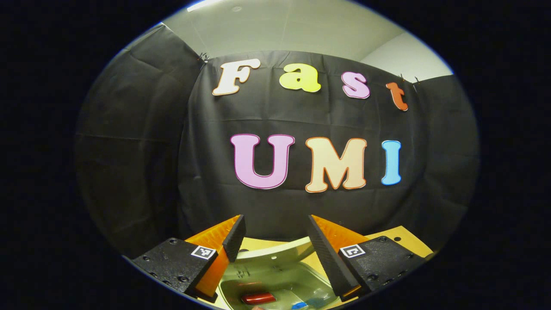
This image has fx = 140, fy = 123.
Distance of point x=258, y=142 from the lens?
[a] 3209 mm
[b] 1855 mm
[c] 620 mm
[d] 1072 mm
[c]
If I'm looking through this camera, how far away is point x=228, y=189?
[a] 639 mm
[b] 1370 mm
[a]
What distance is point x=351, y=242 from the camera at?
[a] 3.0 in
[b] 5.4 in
[a]
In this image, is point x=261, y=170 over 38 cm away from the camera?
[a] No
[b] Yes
[b]
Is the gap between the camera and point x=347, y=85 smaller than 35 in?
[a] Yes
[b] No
[a]
